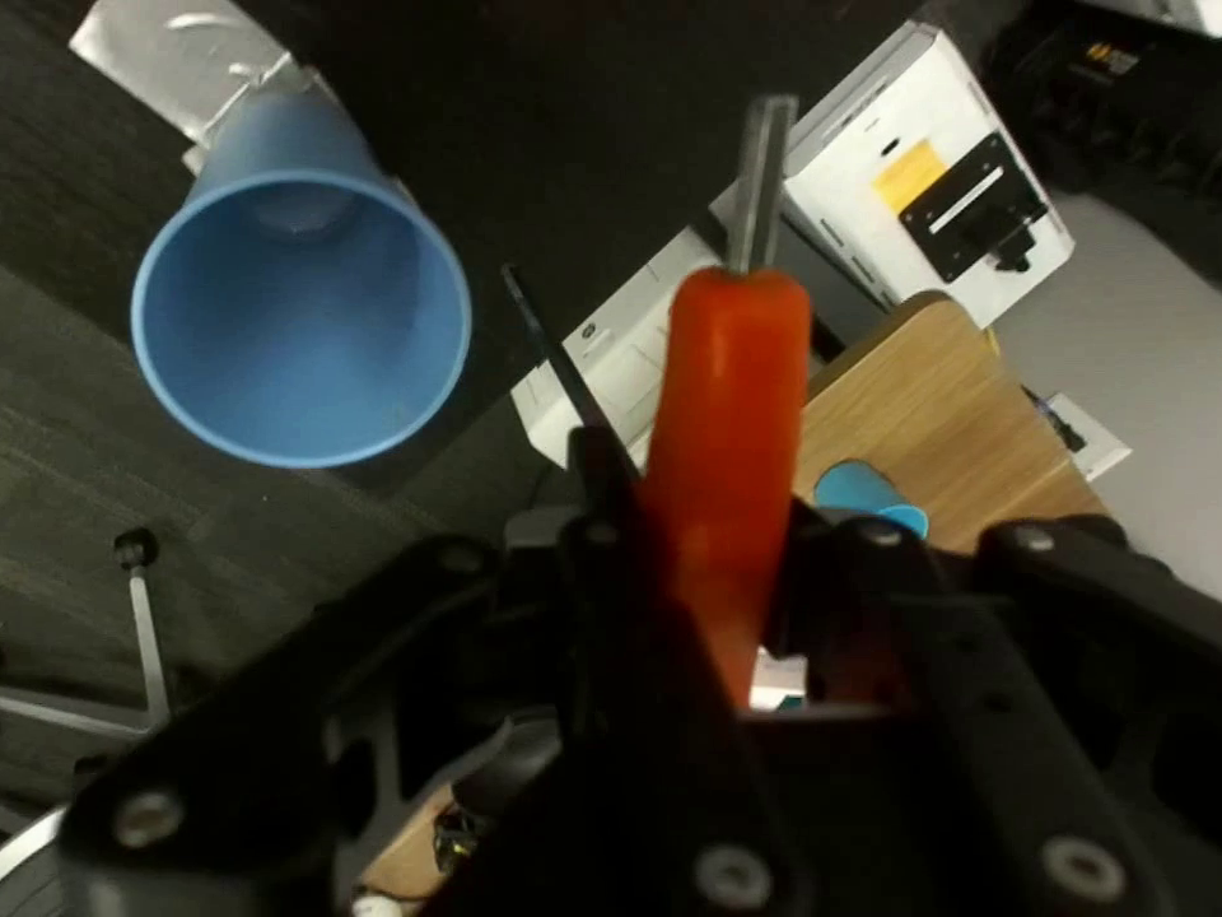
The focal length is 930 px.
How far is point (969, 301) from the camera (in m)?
1.156
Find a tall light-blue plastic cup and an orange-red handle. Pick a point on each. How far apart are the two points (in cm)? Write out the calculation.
Tall light-blue plastic cup: pixel (299, 319), depth ≈ 33.1 cm
Orange-red handle: pixel (726, 396), depth ≈ 13.3 cm
Gap in the image plane ≈ 11.3 cm
Depth gap = 33.1 - 13.3 = 19.8 cm
Total distance = sqrt(gap in the image plane^2 + depth gap^2) = sqrt(11.3^2 + 19.8^2) = 22.8 cm
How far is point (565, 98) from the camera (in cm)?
36.6
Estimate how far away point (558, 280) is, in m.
0.413
